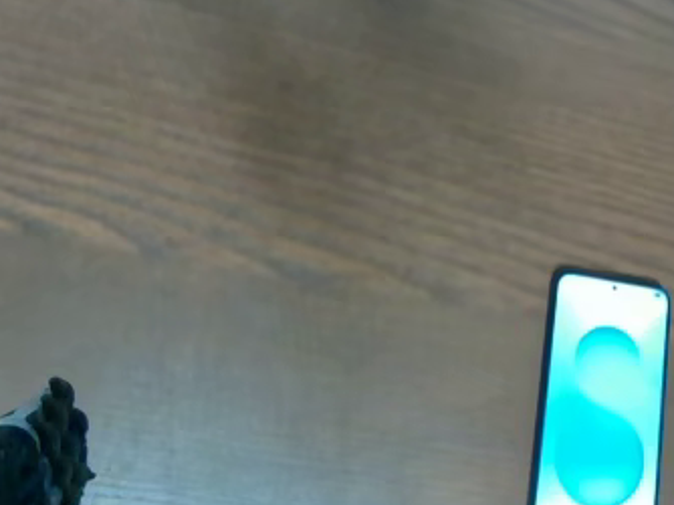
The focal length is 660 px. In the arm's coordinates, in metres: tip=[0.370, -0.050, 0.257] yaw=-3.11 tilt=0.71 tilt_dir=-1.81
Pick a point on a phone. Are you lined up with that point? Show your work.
Phone: pixel (598, 437)
Spot straight below the gripper: (275, 382)
Offset right in the picture: about 0.184 m
Offset up in the picture: about -0.029 m
Picture right, in the arm's axes = (cos(yaw), sin(yaw)) = (cos(-3.11), sin(-3.11)) = (-1.000, -0.032)
Picture up, in the arm's axes = (-sin(yaw), cos(yaw)) = (0.032, -1.000)
Move = offset right * picture right + offset up * picture up = 0.184 * (-1.000, -0.032) + (-0.029) * (0.032, -1.000) = (-0.185, 0.023) m
Target = tip + move = (0.370, -0.050) + (-0.185, 0.023) = (0.185, -0.027) m
Distance to move = sqrt((-0.185)^2 + 0.023^2) = 0.186 m
Lined up (within 0.02 m)? 0.186 >= 0.02, so no
